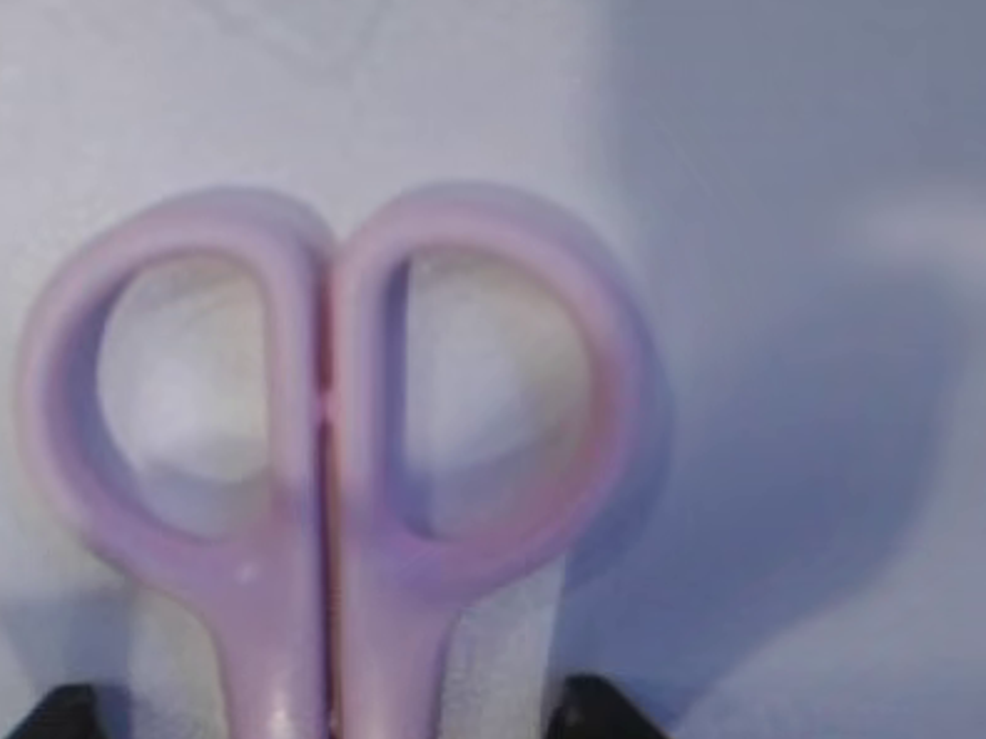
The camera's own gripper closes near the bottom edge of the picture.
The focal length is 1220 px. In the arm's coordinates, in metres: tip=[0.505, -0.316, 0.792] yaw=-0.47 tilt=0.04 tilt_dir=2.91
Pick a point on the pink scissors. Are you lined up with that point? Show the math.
Pink scissors: at (332, 633)
Going straight down, the gripper lands at: (320, 717)
Offset right in the image ≈ 0.002 m
Offset up in the image ≈ 0.012 m
Image right, in the arm's axes = (cos(yaw), sin(yaw)) = (cos(-0.47), sin(-0.47)) = (0.892, -0.453)
Image up, in the arm's axes = (-sin(yaw), cos(yaw)) = (0.453, 0.892)
Move = offset right * image right + offset up * image up = 0.002 * (0.892, -0.453) + 0.012 * (0.453, 0.892) = (0.007, 0.010) m
Target = tip + move = (0.505, -0.316) + (0.007, 0.010) = (0.512, -0.306) m
Distance to move = sqrt(0.007^2 + 0.010^2) = 0.012 m
Lined up (within 0.02 m)? 0.012 < 0.02, so yes
